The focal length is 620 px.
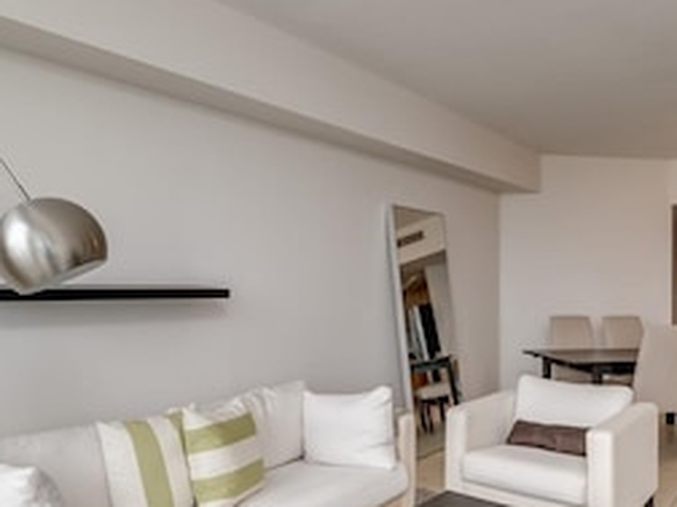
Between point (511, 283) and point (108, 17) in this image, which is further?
point (511, 283)

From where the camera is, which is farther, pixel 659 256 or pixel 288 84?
pixel 659 256

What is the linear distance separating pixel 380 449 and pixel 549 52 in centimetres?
243

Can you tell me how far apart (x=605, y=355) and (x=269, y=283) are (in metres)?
2.86

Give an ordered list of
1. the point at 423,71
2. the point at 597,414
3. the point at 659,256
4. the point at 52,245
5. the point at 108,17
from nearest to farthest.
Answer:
the point at 52,245, the point at 108,17, the point at 597,414, the point at 423,71, the point at 659,256

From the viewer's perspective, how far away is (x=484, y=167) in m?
5.23

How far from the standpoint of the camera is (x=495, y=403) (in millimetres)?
3482

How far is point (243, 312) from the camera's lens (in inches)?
141

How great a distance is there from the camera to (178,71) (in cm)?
296

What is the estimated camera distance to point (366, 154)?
4512mm

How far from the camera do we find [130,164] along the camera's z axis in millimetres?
3109

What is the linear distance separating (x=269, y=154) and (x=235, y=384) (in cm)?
137

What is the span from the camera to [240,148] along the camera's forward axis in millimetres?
3620

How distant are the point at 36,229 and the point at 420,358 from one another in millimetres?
3596

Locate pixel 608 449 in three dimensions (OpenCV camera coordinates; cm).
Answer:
(123, 89, 268)

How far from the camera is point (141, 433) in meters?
2.50

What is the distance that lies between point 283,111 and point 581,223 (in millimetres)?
4074

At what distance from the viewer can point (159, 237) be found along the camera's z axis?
3.19m

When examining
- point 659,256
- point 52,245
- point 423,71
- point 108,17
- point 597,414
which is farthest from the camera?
point 659,256

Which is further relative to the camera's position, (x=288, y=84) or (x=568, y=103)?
(x=568, y=103)

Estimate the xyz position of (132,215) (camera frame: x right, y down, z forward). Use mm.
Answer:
(-960, -166, 3092)

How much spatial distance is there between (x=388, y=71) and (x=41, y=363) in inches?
102

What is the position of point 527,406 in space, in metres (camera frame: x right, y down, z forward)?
(1.12, 0.90, 3.50)
